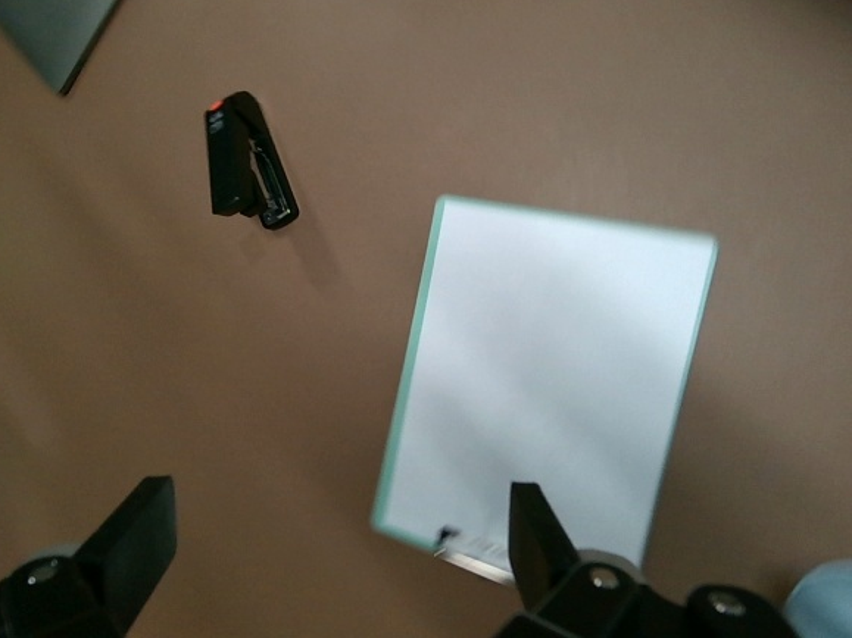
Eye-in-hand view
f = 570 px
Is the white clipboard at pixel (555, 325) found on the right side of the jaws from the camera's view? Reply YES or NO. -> YES
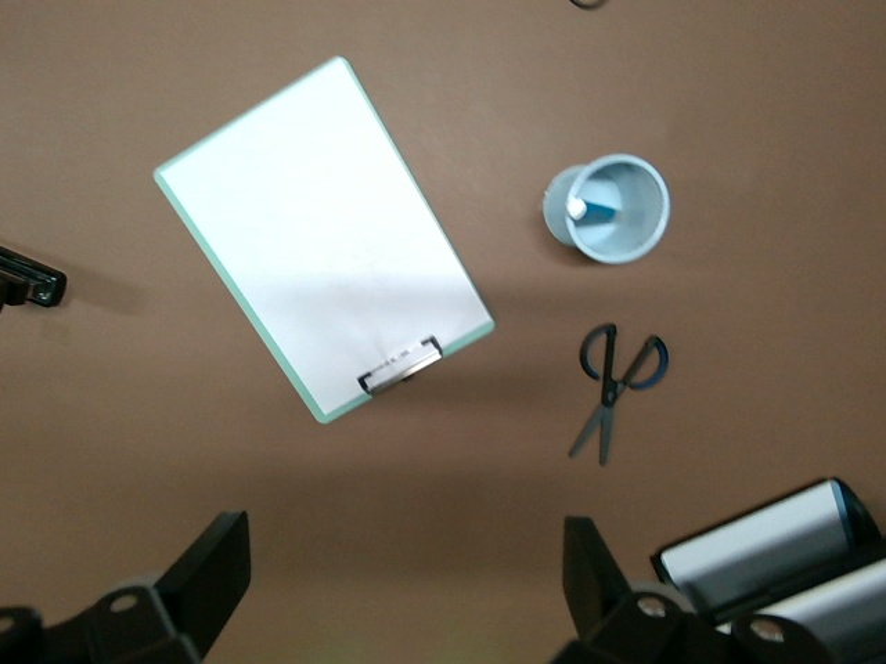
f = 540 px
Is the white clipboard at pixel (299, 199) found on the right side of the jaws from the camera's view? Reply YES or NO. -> NO
